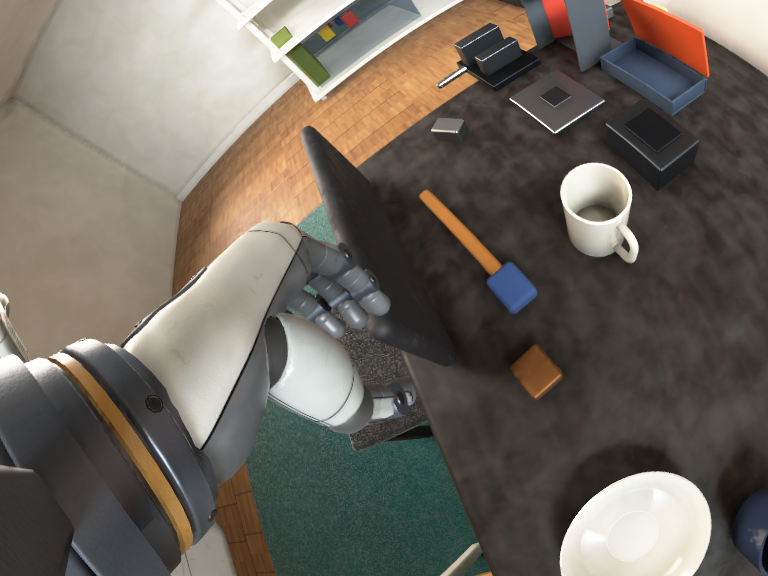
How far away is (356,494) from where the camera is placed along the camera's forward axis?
4.003ft

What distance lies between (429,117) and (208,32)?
10.607 ft

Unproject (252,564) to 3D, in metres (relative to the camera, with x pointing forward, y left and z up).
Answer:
(1.357, 0.730, -1.536)

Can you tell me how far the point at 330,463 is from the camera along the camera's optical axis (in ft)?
4.383

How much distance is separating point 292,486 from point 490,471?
53.48 inches

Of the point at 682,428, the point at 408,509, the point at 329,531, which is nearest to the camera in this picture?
the point at 682,428

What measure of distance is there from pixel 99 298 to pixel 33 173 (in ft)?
4.835

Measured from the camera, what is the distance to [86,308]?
195.2 cm

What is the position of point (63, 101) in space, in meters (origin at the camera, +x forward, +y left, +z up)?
(2.054, 3.375, 1.964)

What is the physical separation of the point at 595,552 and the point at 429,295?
438 millimetres

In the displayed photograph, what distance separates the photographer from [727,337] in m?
0.266

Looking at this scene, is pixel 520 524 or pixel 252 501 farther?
pixel 252 501

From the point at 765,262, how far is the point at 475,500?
519 millimetres

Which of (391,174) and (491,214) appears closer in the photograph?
(491,214)

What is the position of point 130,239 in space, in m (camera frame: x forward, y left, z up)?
(2.688, 2.491, 0.477)

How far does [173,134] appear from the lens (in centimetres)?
303.0

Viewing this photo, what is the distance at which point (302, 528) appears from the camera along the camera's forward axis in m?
1.281

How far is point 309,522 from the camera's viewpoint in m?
1.275

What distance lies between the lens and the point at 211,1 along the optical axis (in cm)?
209.8

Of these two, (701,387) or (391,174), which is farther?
(391,174)

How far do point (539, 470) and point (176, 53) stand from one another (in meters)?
3.934

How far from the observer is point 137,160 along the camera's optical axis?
3045 millimetres

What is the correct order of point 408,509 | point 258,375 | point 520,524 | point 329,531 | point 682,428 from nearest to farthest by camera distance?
1. point 258,375
2. point 682,428
3. point 520,524
4. point 408,509
5. point 329,531
